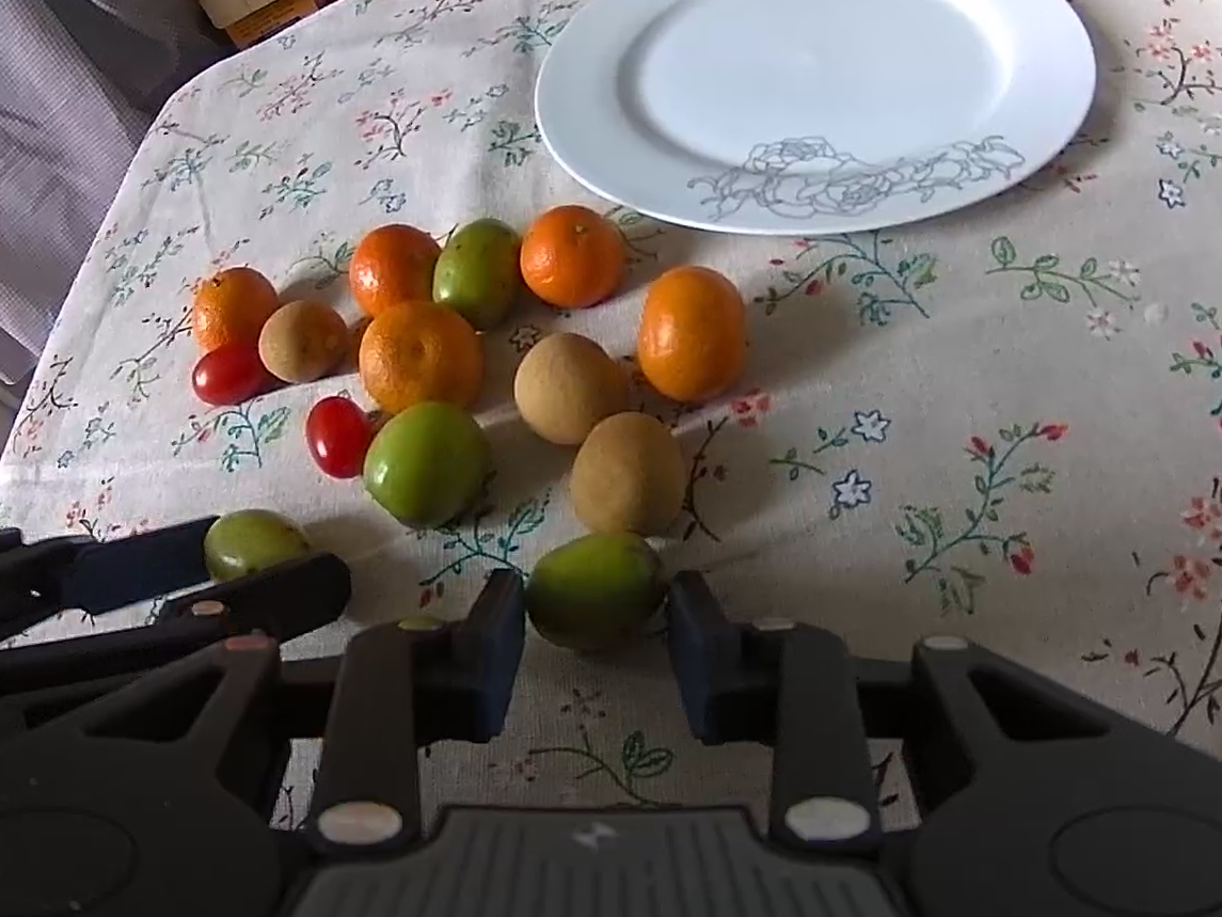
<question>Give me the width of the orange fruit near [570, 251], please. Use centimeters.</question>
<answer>3.0 centimeters</answer>
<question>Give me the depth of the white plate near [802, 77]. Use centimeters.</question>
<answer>25.8 centimeters</answer>
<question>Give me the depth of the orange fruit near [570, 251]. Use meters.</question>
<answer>0.216 meters</answer>
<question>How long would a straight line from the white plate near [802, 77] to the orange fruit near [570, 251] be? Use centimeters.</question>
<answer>11.6 centimeters</answer>
